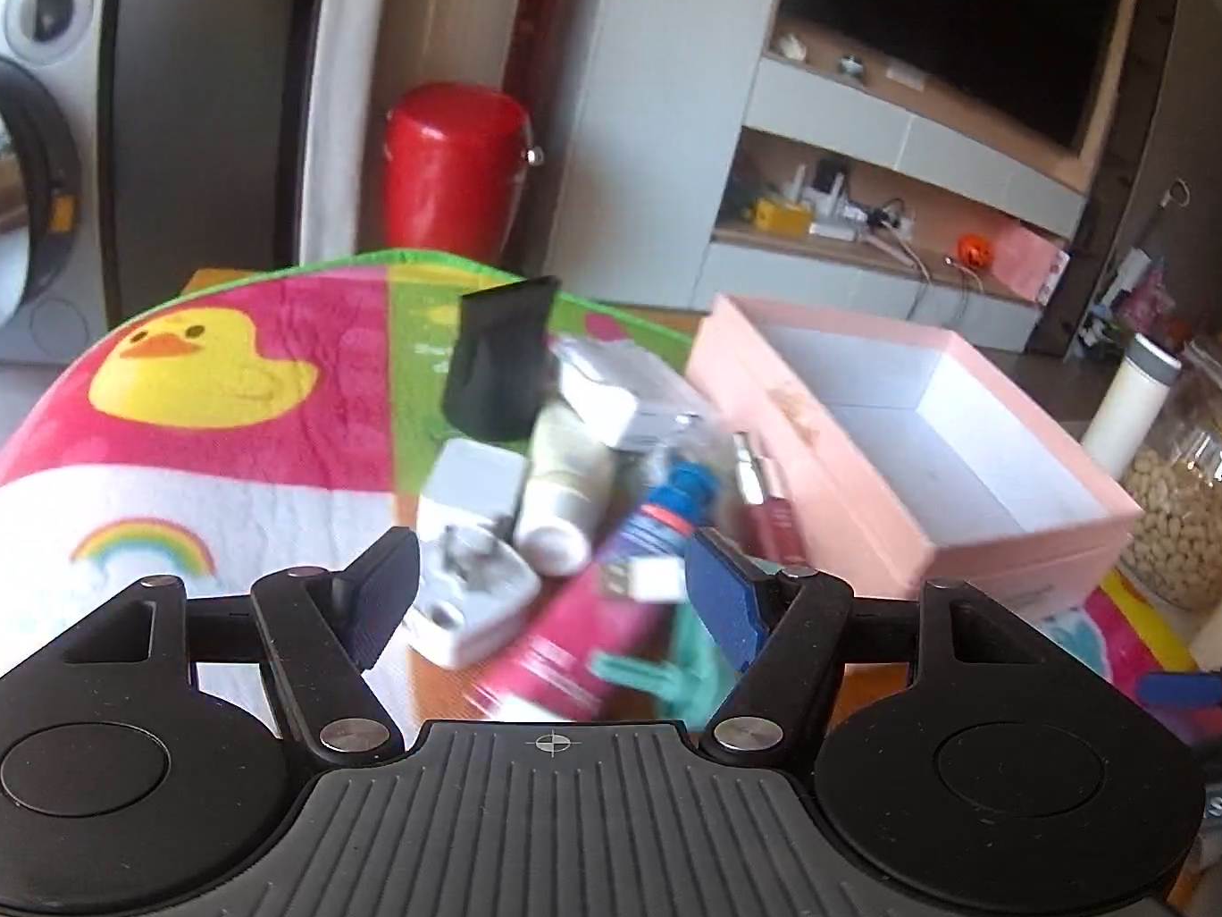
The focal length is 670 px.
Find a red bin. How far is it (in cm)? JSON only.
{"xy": [461, 149], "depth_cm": 104.8}
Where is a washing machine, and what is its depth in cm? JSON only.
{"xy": [10, 282], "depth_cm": 89.3}
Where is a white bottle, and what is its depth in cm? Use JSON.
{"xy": [571, 468], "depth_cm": 27.0}
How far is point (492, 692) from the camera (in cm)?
19.4
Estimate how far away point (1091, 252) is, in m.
2.251
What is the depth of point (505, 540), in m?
0.241
